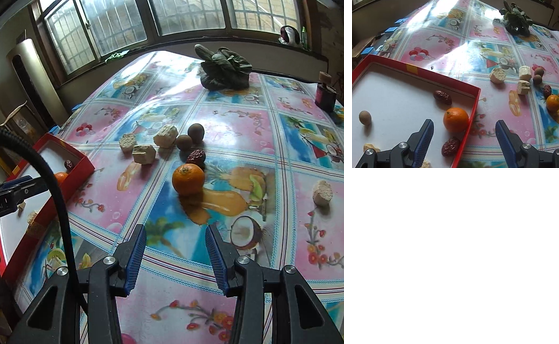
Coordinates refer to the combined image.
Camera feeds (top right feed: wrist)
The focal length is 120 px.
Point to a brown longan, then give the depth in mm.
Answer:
(365, 117), 143 mm

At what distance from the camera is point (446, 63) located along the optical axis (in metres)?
0.26

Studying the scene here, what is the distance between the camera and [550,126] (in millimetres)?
160

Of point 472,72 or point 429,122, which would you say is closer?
point 429,122

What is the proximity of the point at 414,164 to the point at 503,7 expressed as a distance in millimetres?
1358

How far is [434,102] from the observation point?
19.0 cm

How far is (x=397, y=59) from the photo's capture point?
0.833ft

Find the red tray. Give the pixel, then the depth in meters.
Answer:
(367, 75), 0.221 meters

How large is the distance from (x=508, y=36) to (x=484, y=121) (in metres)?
0.32

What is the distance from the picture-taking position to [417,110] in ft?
0.59

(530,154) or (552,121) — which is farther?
(552,121)

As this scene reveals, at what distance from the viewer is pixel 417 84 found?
21.0 cm

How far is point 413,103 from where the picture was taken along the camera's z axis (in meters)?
0.19

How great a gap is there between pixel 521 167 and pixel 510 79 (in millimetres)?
200

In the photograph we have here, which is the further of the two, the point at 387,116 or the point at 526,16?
the point at 526,16

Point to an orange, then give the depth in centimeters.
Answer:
(456, 119), 14.3 centimeters

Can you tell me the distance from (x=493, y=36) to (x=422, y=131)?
0.35 m

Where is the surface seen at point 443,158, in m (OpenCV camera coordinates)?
(-0.017, 0.097, 0.137)

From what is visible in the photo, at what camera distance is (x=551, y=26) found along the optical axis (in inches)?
40.26

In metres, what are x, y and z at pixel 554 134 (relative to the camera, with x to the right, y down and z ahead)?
(0.177, 0.088, 0.149)

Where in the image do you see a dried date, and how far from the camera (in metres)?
(442, 97), 0.181 metres
